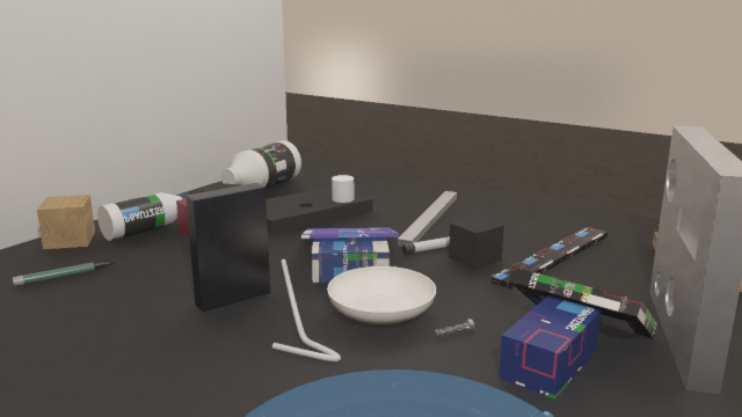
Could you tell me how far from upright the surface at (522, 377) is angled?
0 degrees.
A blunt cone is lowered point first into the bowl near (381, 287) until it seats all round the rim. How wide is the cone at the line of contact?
107 mm.
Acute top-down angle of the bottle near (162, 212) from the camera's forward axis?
46 degrees.
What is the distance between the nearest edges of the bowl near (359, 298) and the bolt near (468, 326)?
22 mm.
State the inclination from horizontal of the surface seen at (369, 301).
1 degree.
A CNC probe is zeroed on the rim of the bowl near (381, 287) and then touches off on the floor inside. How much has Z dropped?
23 mm.
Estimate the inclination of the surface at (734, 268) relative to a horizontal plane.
90 degrees.
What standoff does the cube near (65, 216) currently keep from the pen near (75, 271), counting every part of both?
80 mm.
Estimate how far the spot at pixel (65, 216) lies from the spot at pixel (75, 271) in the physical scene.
105 mm.
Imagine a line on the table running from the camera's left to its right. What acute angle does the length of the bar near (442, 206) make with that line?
69 degrees.
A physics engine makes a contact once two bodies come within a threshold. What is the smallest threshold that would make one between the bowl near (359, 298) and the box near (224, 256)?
74 mm.
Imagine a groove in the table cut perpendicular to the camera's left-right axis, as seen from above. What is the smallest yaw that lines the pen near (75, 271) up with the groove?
59 degrees.
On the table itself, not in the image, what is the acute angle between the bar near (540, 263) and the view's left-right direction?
46 degrees.
